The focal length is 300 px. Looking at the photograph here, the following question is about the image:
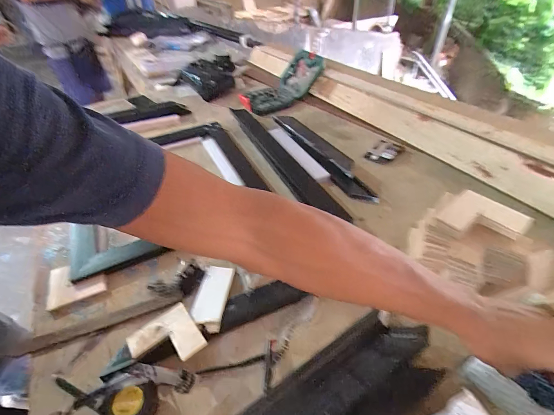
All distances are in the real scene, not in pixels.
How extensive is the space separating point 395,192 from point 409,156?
0.161m

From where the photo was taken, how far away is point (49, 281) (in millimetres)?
536

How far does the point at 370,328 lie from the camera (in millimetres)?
422

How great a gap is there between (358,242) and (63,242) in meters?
0.644

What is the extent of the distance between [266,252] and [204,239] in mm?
52

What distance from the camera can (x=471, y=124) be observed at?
0.637m

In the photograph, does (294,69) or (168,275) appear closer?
(168,275)

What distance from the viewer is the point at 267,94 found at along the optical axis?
1.071m

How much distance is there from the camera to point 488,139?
62.3 cm

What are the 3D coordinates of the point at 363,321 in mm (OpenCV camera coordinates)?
(128, 169, 438)

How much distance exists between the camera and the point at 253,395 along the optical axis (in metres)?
0.394

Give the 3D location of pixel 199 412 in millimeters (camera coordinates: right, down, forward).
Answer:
(-99, 264, 382)

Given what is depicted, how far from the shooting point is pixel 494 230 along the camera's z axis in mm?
414

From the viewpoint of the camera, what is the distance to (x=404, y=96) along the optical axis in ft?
2.604

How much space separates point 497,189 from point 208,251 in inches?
26.24

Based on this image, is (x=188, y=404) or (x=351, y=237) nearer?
(x=351, y=237)

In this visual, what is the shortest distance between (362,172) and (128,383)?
61.7 centimetres

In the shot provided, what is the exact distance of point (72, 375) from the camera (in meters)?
0.430

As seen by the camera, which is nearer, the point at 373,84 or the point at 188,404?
the point at 188,404

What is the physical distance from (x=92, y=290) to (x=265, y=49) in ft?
3.723

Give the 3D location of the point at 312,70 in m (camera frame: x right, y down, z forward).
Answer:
(0.121, -0.469, 1.019)

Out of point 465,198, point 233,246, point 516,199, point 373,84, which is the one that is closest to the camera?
point 233,246

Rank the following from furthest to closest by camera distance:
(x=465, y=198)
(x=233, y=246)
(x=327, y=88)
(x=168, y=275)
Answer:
1. (x=327, y=88)
2. (x=168, y=275)
3. (x=465, y=198)
4. (x=233, y=246)
